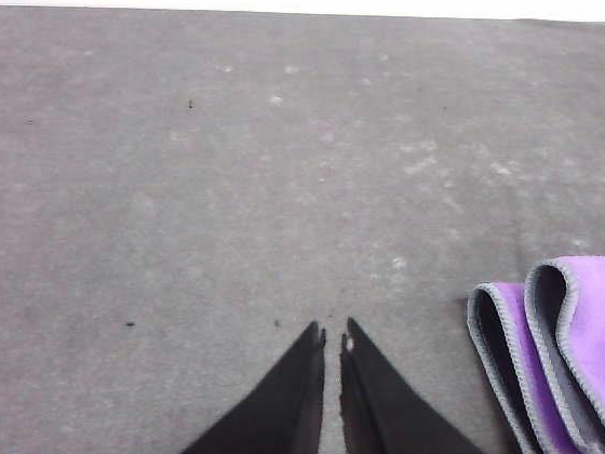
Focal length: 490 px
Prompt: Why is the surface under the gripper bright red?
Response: It isn't red; the surface is a dull grey with some pale marks.

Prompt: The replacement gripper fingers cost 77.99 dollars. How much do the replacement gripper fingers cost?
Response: 77.99 dollars

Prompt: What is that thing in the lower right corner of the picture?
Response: It is a folded purple cloth with grey stitched edges.

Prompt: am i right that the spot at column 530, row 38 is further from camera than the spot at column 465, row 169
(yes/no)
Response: yes

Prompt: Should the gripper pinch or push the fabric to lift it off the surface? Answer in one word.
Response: Pinch

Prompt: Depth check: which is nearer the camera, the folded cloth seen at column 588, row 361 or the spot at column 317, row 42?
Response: folded cloth seen at column 588, row 361

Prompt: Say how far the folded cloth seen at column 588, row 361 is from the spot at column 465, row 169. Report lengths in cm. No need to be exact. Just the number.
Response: 20

